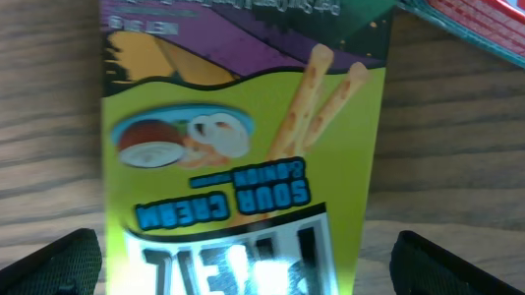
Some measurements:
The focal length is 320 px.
1. The gripper should point straight at the Pretz packet at (x=245, y=61). How far must it move in each in-plane direction?
Right by 2 mm, then up by 52 mm
2. how far do I still have to push forward to be even with the Pretz packet at (x=245, y=61)
15 mm
